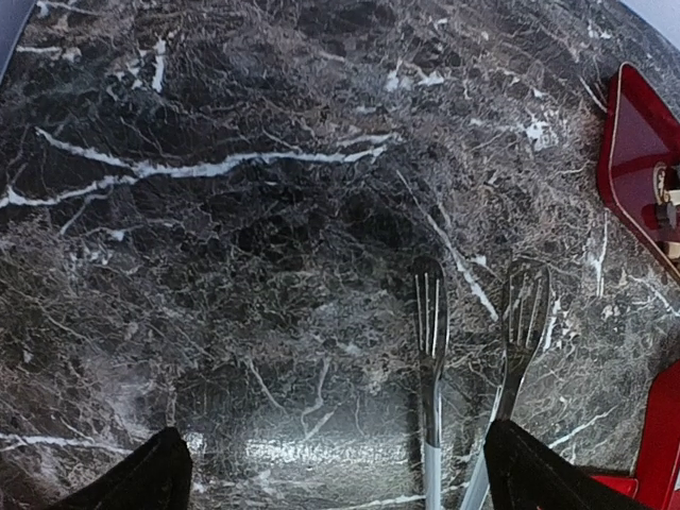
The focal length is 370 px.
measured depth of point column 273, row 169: 200 mm.
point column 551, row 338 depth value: 231 mm.
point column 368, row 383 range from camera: 207 mm.
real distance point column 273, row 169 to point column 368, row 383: 136 mm.
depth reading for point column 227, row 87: 196 mm.
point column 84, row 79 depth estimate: 180 mm.
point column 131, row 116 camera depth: 186 mm.
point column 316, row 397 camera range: 202 mm.
